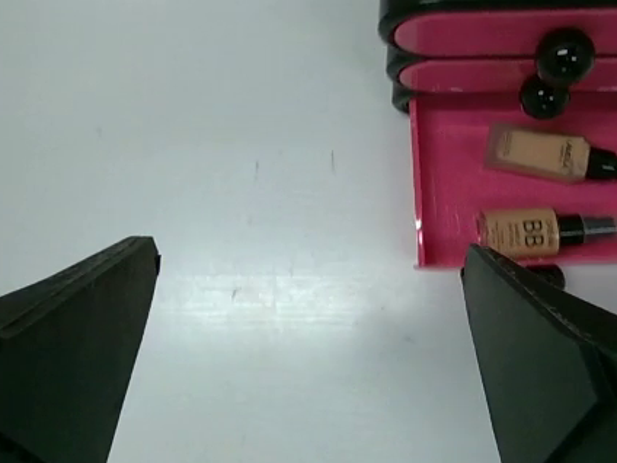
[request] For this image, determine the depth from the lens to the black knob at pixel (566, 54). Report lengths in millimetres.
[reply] 293 mm
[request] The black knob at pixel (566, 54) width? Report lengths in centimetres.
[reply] 2.8 cm
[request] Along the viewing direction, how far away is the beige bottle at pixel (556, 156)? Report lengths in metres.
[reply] 0.400 m
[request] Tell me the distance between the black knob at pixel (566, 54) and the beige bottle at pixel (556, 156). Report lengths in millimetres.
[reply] 122 mm
